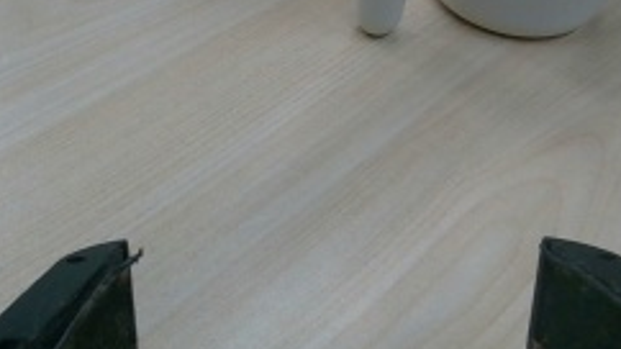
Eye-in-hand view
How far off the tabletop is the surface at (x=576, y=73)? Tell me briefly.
It's 0 millimetres up.
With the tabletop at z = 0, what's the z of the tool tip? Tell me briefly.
The tips are 36 millimetres up.
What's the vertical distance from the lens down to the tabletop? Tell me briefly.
The camera is at 132 millimetres.
